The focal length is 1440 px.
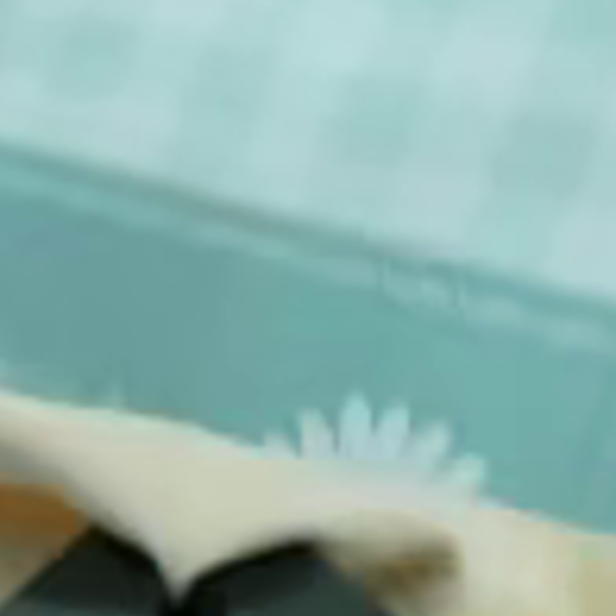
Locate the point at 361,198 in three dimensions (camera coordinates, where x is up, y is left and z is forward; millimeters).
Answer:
(48, -23, 634)

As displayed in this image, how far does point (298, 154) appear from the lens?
2.136 ft

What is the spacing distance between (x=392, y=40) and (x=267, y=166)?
0.265ft

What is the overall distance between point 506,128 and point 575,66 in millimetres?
40

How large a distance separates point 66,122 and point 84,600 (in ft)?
1.77

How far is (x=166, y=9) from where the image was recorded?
673 millimetres

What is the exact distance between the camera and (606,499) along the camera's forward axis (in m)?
0.58

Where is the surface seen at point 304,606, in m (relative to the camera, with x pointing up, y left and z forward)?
(-0.031, 0.000, 0.150)

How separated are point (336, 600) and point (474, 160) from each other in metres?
0.49

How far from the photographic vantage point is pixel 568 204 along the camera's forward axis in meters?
0.62

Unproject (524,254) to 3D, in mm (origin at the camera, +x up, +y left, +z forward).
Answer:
(23, -91, 617)

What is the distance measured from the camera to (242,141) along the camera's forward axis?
2.158ft

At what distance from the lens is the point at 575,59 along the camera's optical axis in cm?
63.4

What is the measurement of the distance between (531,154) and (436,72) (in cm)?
5.8

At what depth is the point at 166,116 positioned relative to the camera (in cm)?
66.1

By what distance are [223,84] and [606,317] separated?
203 millimetres

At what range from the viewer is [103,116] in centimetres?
66.5

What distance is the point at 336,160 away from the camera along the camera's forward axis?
2.122 ft
